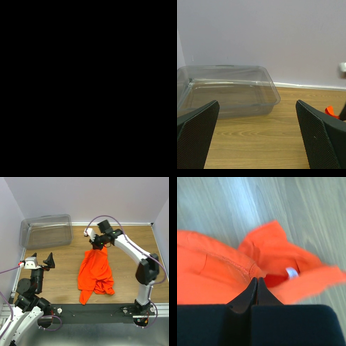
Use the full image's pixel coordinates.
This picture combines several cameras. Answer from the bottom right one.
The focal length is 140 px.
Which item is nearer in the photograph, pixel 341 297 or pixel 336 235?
pixel 336 235

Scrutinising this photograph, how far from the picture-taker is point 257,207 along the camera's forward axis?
28.7cm

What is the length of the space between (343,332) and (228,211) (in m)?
0.40

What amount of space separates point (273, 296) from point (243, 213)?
233 mm

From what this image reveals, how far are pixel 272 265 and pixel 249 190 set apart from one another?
0.16 m

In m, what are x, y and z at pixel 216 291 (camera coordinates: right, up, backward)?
(-0.096, -0.064, -0.294)

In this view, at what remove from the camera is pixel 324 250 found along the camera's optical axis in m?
0.31

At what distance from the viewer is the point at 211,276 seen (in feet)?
0.95

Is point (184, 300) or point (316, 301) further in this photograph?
point (316, 301)

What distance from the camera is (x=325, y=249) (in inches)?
12.26

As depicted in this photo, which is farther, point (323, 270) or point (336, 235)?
point (336, 235)

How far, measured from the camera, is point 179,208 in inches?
10.84

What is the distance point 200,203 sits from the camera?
0.28 metres

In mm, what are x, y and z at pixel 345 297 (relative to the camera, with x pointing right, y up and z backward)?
(205, -89, -333)

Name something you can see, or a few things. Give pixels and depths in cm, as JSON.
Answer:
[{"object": "t-shirt", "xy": [202, 268], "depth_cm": 28.6}, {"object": "small white neck tag", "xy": [291, 272], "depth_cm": 29.0}]

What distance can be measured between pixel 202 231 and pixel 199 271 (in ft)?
0.27

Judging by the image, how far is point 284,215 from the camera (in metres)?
0.29

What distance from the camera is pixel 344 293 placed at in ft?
1.09
